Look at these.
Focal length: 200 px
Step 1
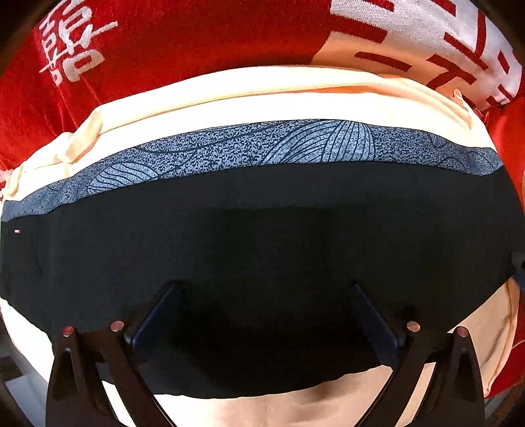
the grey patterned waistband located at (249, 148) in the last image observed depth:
139 millimetres
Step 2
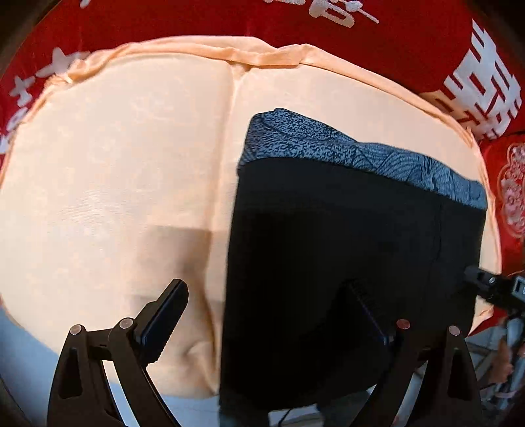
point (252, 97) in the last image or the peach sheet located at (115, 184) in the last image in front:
the peach sheet located at (115, 184) in the last image
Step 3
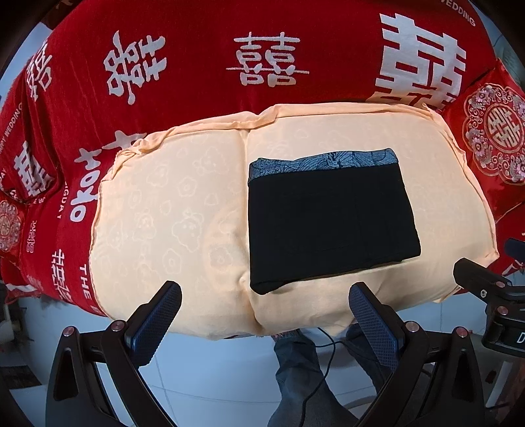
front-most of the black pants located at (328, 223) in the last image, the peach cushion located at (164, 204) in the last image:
the black pants
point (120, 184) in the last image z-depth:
457 millimetres
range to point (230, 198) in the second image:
179 millimetres
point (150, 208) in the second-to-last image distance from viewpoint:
155 millimetres
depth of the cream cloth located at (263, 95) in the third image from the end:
147 millimetres
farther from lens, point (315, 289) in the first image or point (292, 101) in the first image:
point (292, 101) in the first image
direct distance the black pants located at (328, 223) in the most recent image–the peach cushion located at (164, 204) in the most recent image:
346 millimetres
